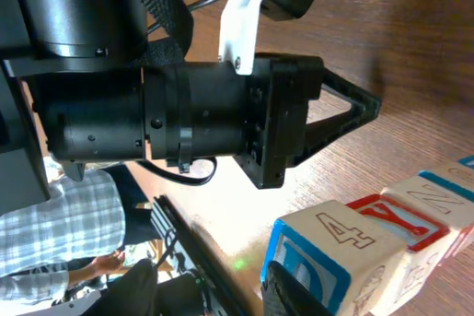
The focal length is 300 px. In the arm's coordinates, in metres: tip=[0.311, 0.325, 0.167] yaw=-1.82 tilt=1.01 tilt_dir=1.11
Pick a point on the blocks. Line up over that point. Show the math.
Blocks: at (347, 244)
Going straight down, the gripper lands at: (440, 184)
Gap right in the image ≈ 0.023 m (measured parallel to the ground, though from here the point appears left of the landing spot)
Gap up in the image ≈ 0.011 m (measured parallel to the ground, though from here the point appears below the landing spot)
Image right, in the arm's axes = (cos(yaw), sin(yaw)) = (cos(-1.82), sin(-1.82)) = (-0.247, -0.969)
Image up, in the arm's axes = (-sin(yaw), cos(yaw)) = (0.969, -0.247)
Move = gap right × image right + gap up × image up = 0.023 × (-0.247, -0.969) + 0.011 × (0.969, -0.247) = (0.005, -0.025) m
New position = tip + move = (0.311, 0.325) + (0.005, -0.025) = (0.316, 0.300) m
Length of the move = √(0.005² + (-0.025)²) = 0.025 m
Lined up to begin with (within 0.02 m)? 0.025 ≥ 0.02, so no
